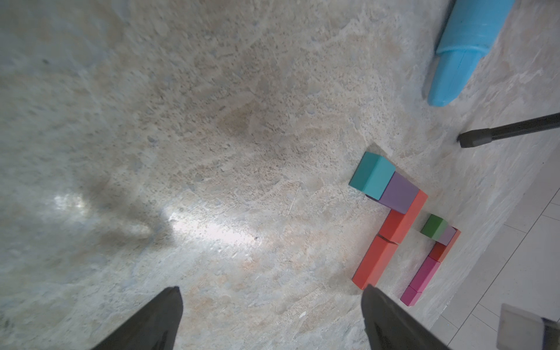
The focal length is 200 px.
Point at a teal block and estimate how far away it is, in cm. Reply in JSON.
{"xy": [373, 176], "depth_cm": 15.4}
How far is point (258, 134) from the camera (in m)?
0.112
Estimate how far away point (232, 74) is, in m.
0.094
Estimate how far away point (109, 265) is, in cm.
9.8
